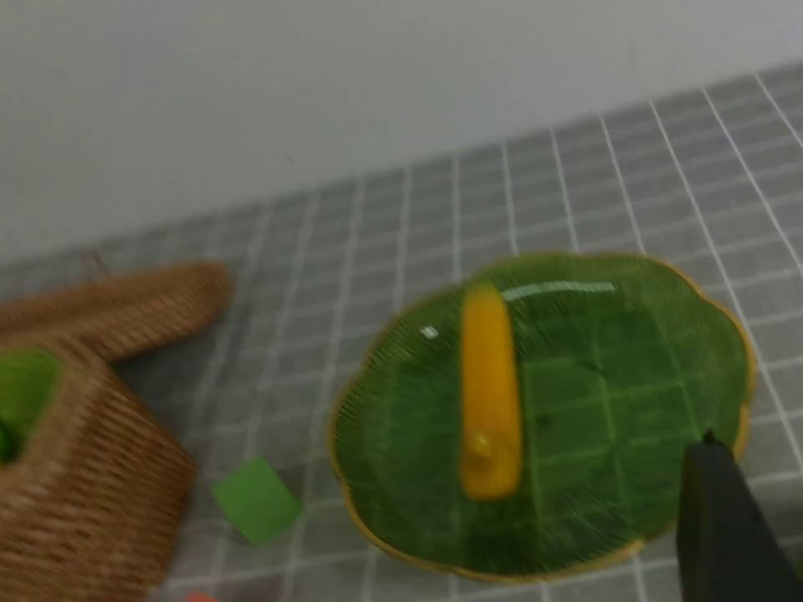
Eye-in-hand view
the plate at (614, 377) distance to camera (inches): 19.0
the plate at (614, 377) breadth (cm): 24.2
